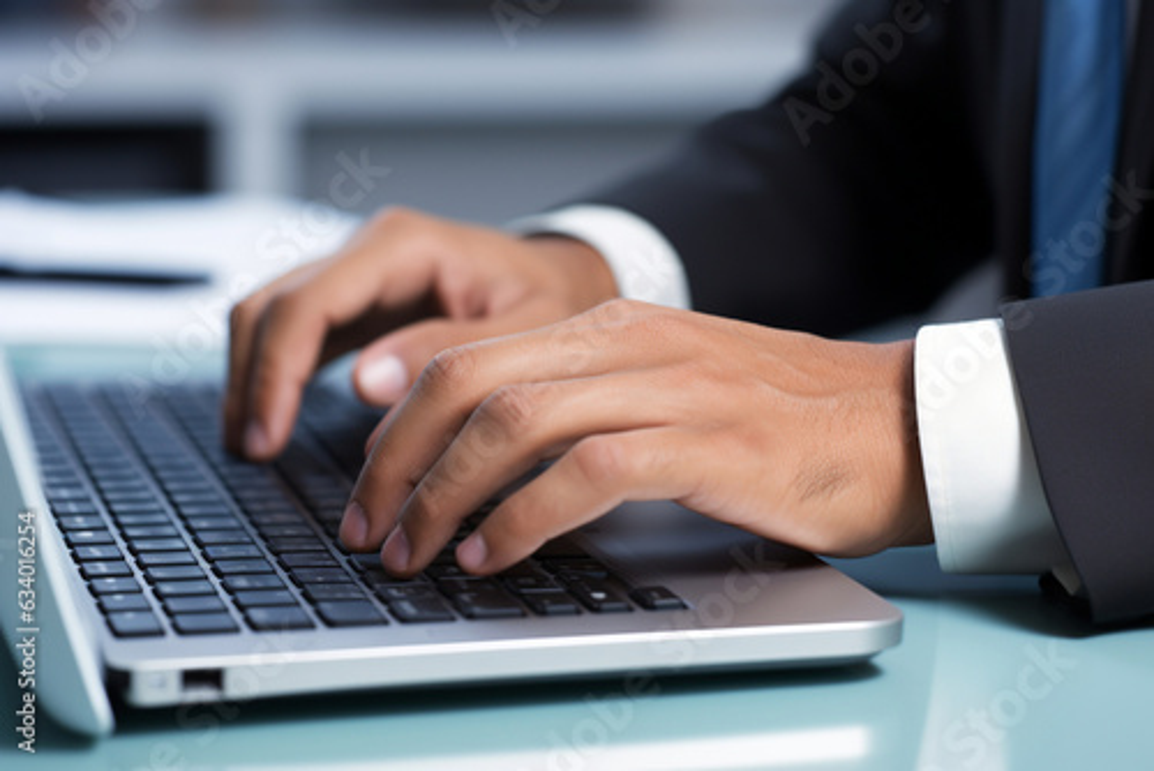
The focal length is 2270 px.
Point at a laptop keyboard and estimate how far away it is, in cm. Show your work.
Location: (259, 525)
Edge pixels: (42, 469), (679, 608)
Apparent size = √((679 − 42)² + (608 − 469)²) = 652 px
True size ≈ 17.3 cm
Distance from the camera = focal length × true size ÷ apparent size = 2270 × 17.3 ÷ 652 = 60.2 cm
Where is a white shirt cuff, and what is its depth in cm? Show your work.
Location: (979, 455)
Edge pixels: (949, 326), (1009, 571)
Apparent size = √((1009 − 949)² + (571 − 326)²) = 252 px
True size ≈ 6.6 cm
Distance from the camera = focal length × true size ÷ apparent size = 2270 × 6.6 ÷ 252 = 59.5 cm
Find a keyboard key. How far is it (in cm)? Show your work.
Location: (488, 603)
Edge pixels: (453, 601), (522, 608)
Apparent size = √((522 − 453)² + (608 − 601)²) = 69 px
True size ≈ 1.6 cm
Distance from the camera = focal length × true size ÷ apparent size = 2270 × 1.6 ÷ 69 = 52.6 cm
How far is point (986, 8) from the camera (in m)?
0.91
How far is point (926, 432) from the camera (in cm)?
59.3
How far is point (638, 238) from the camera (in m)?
0.89
